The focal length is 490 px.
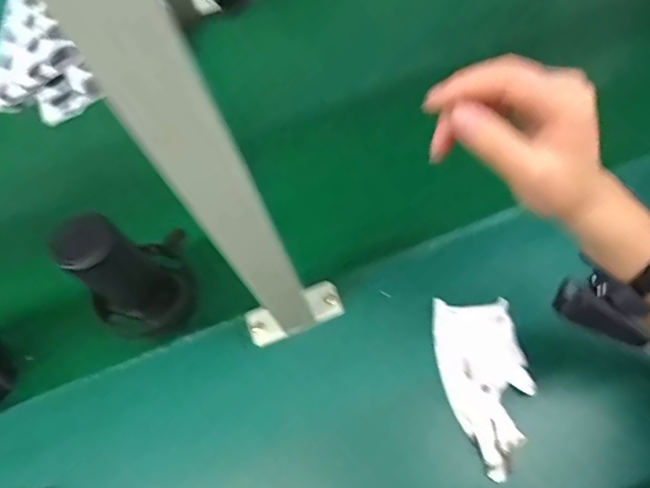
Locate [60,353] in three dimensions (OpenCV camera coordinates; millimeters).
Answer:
(-428, 181, 827)

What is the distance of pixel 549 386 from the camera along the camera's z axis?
0.46 metres

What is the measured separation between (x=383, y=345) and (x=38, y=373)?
0.59 m

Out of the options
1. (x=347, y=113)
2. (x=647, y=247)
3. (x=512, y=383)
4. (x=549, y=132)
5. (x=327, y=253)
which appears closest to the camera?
(x=549, y=132)

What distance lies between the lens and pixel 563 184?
0.917ft

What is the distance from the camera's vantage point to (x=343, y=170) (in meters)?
0.86

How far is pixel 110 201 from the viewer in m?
0.91

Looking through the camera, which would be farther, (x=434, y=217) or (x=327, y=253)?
(x=327, y=253)

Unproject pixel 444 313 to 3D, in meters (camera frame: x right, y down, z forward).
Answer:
(0.130, 0.075, 0.510)

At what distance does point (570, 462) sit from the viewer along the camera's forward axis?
1.402 feet

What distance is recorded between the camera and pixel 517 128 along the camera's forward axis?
27.0 centimetres

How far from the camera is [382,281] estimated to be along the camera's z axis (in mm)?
548

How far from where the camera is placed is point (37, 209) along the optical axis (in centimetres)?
84.7

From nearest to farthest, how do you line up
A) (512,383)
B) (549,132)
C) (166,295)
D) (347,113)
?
(549,132) < (512,383) < (166,295) < (347,113)

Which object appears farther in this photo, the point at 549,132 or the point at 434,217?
the point at 434,217

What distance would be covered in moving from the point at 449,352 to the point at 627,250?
0.22m

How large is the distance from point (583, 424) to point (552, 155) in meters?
0.30

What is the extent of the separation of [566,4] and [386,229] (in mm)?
529

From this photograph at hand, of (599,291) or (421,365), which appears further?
(421,365)

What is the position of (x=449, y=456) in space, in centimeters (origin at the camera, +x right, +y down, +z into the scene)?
(12.5, 21.1, 46.8)

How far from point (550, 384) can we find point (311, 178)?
558 millimetres

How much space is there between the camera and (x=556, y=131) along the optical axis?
26.6 cm

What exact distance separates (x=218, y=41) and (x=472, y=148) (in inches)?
26.08
